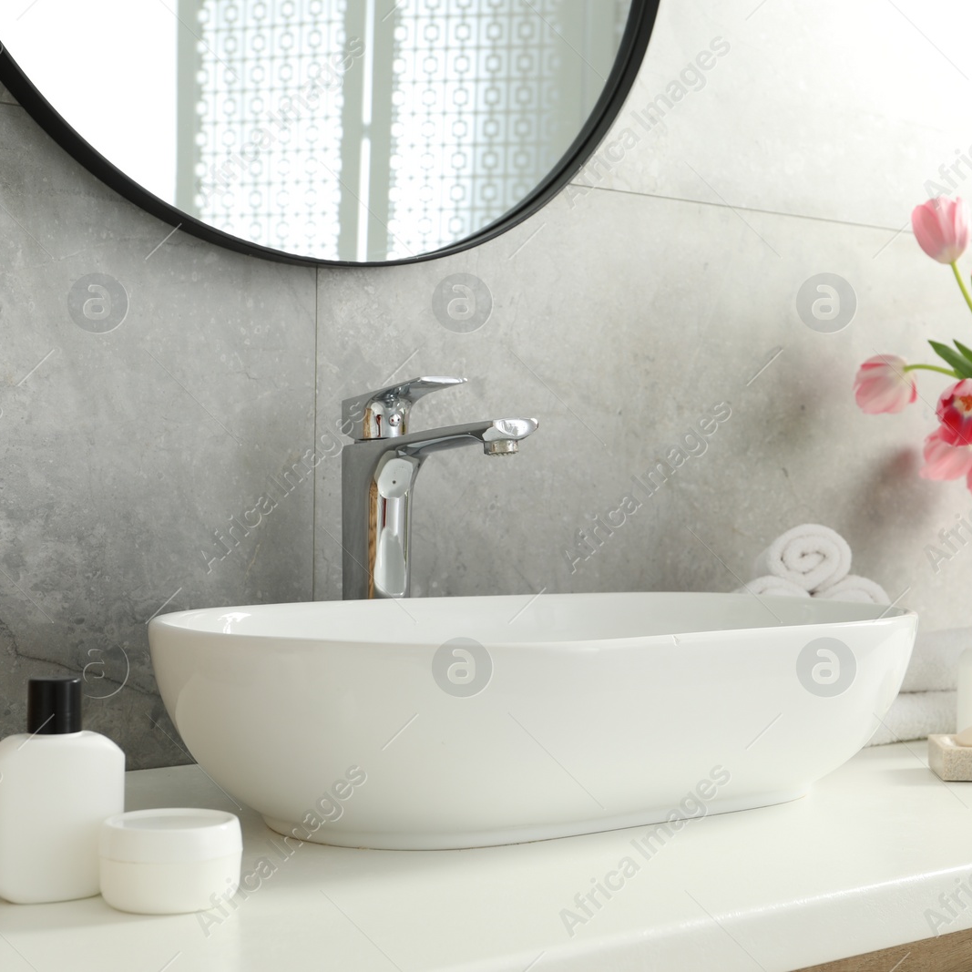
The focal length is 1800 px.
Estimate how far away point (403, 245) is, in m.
1.499
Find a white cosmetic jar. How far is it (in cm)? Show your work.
Location: (168, 860)
Endpoints: (98, 869), (240, 852)
Apparent size = √((240 − 98)² + (869 − 852)²) = 143 px
Actual size ≈ 8.0 cm
Depth = focal length × actual size / apparent size = 1800 × 8.0 / 143 = 100.7 cm
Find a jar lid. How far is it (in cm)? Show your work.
Location: (170, 835)
Endpoints: (98, 838), (239, 833)
Apparent size = √((239 − 98)² + (838 − 833)²) = 141 px
Actual size ≈ 7.9 cm
Depth = focal length × actual size / apparent size = 1800 × 7.9 / 141 = 100.9 cm
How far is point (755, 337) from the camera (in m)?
1.724
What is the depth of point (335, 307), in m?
1.476
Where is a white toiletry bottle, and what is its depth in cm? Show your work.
Location: (49, 799)
Endpoints: (29, 904), (69, 677)
Apparent size = √((69 − 29)² + (904 − 677)²) = 230 px
Actual size ≈ 13.1 cm
Depth = focal length × actual size / apparent size = 1800 × 13.1 / 230 = 102.5 cm
